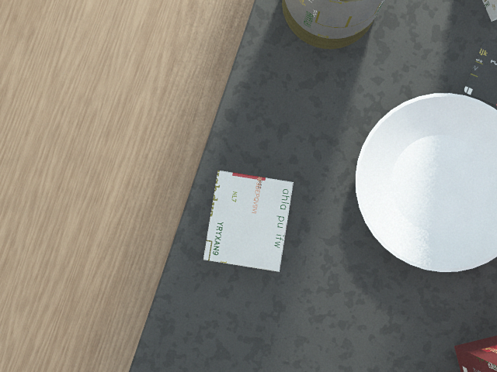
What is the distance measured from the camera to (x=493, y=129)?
2.580ft

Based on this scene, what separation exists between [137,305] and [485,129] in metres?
0.957

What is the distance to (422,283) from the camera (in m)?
0.793

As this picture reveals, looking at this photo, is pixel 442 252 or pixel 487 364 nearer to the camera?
pixel 487 364

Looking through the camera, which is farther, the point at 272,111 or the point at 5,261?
the point at 5,261

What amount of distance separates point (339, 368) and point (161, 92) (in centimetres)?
94.6

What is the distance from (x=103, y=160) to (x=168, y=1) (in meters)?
0.324

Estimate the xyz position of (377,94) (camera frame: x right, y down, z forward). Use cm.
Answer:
(11.9, -8.4, 80.6)

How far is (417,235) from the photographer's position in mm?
789

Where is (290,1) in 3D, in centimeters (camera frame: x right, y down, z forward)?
(3.6, -15.6, 74.0)

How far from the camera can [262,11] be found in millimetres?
811

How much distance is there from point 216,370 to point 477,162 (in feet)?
0.989

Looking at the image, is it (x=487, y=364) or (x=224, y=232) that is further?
(x=224, y=232)

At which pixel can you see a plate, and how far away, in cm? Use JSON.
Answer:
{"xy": [432, 182], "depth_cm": 79.6}

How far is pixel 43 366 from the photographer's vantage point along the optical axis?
159.9 cm

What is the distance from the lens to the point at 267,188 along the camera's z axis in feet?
2.524

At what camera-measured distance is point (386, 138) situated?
2.581 ft

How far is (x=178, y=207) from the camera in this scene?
63.82 inches
